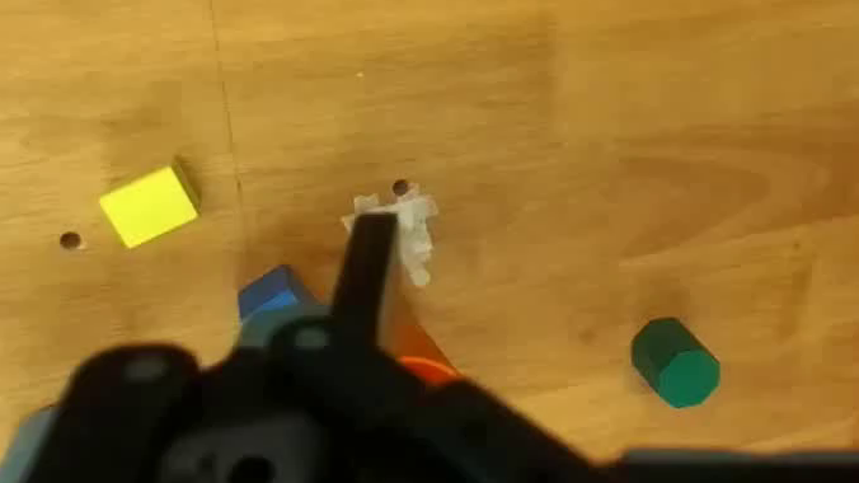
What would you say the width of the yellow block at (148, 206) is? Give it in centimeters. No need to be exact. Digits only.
3
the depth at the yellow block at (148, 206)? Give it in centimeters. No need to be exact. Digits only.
42
